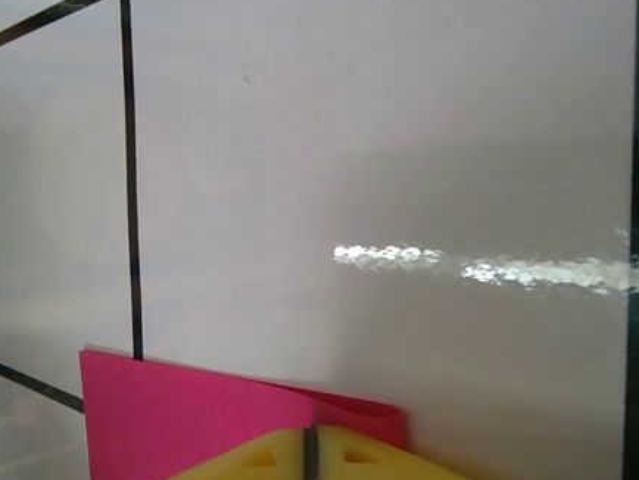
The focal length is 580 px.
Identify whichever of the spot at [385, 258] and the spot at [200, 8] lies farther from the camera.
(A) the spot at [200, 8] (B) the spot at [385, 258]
A
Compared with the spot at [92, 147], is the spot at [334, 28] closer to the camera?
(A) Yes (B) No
A
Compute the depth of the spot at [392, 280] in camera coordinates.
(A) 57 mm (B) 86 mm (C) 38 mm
B
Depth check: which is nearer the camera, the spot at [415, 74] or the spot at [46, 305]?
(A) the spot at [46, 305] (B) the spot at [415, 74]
B
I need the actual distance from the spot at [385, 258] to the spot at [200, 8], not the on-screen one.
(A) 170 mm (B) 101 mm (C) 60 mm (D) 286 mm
C
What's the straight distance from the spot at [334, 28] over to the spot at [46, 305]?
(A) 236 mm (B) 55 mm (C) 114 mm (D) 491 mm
C
